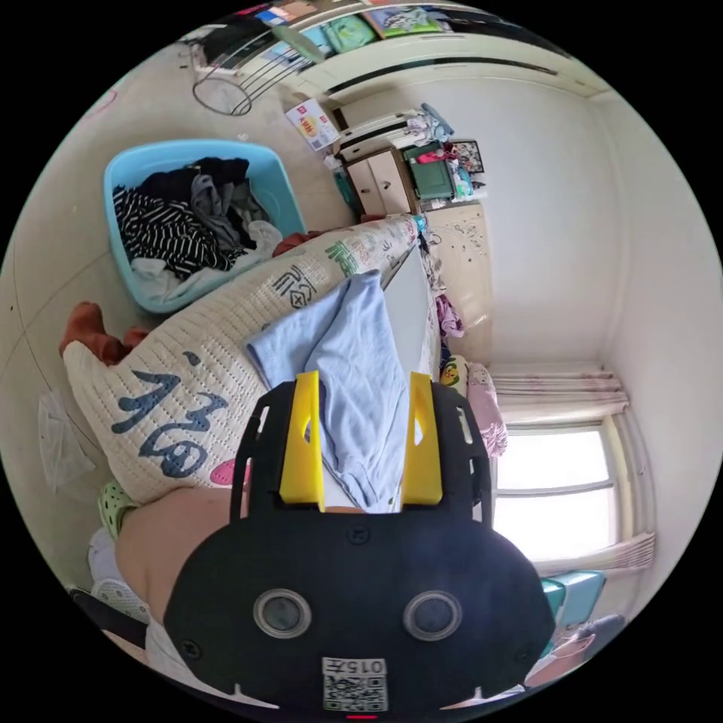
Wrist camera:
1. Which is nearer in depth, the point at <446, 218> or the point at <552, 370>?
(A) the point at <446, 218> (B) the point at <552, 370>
A
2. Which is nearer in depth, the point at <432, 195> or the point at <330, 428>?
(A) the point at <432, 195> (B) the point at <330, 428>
B
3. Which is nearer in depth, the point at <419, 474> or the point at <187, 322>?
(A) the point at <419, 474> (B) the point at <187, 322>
A
